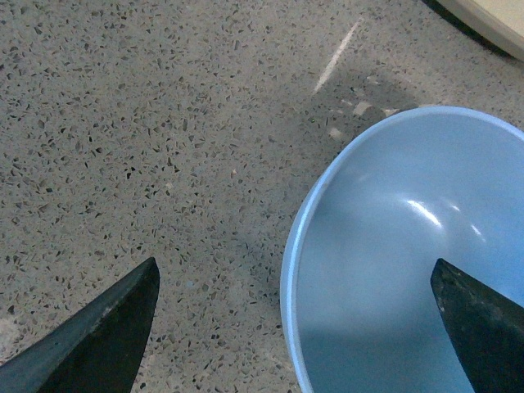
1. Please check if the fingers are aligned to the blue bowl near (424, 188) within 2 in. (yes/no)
No.
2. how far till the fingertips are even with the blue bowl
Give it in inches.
2.4 in.
